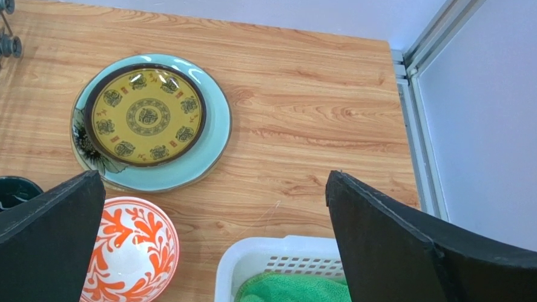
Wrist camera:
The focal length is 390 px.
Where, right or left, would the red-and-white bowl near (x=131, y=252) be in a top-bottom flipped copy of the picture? left
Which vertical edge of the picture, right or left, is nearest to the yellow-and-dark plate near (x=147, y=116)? left
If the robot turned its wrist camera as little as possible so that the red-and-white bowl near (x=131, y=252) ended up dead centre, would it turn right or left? left
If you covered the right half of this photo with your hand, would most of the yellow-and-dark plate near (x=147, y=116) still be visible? yes
